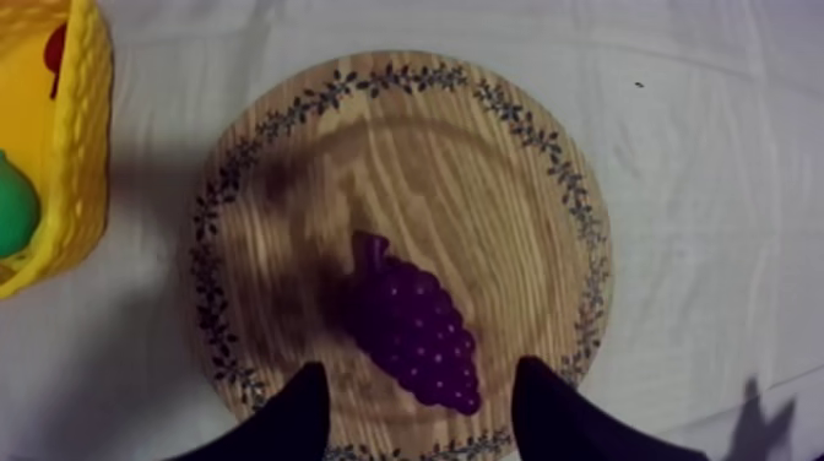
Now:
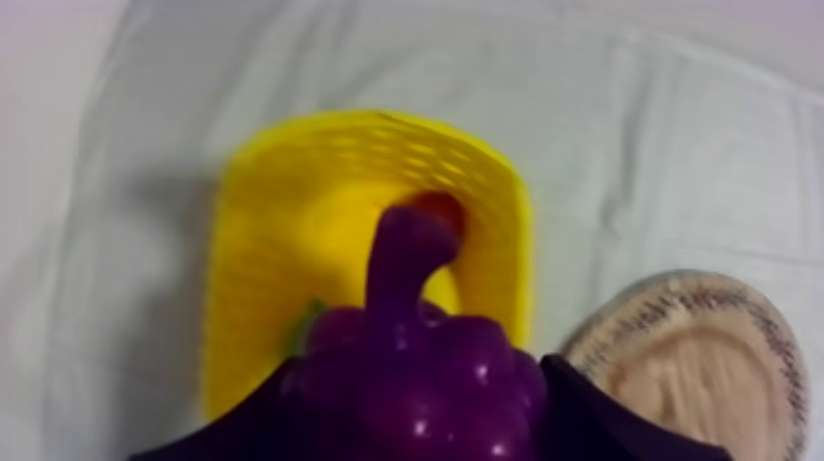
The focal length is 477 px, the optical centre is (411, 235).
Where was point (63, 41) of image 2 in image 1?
out of view
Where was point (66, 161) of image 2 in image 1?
out of view
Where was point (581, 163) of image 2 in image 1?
out of view
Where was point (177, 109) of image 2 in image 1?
out of view
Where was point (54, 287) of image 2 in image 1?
out of view
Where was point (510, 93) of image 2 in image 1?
out of view
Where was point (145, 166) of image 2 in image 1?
out of view
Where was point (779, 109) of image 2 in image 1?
out of view
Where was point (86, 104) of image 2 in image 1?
out of view
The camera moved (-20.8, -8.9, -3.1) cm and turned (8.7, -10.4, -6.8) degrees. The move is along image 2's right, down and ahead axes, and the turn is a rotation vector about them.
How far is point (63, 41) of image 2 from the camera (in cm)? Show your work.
In image 1: out of view, so can't triangulate
Depth by eye ≈ 35.2 cm
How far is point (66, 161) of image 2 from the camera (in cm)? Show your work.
In image 1: out of view, so can't triangulate
Depth by eye ≈ 38.3 cm
